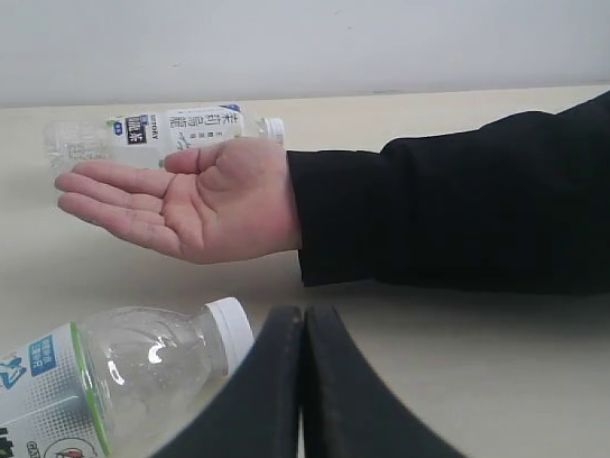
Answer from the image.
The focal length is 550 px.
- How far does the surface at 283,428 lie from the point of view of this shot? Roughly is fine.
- About 7 centimetres.
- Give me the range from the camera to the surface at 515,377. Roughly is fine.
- About 34 centimetres.
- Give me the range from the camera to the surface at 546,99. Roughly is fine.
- About 66 centimetres.
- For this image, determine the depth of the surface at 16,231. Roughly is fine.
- About 47 centimetres.
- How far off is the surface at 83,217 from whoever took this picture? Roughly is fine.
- About 33 centimetres.
